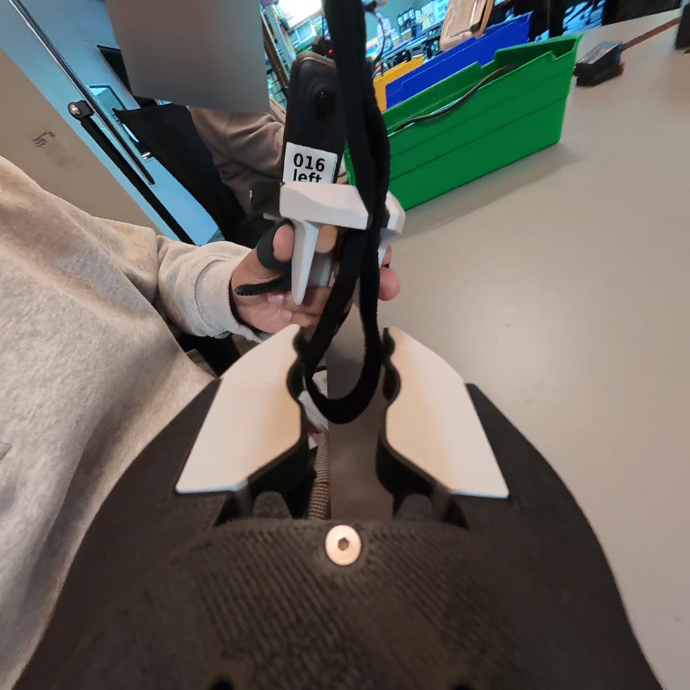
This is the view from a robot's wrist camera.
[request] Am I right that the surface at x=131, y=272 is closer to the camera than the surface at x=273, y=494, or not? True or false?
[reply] false
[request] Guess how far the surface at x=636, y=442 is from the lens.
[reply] 0.14 meters
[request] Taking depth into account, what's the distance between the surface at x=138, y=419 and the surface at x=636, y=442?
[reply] 0.33 meters
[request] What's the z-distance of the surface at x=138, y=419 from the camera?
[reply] 0.24 meters
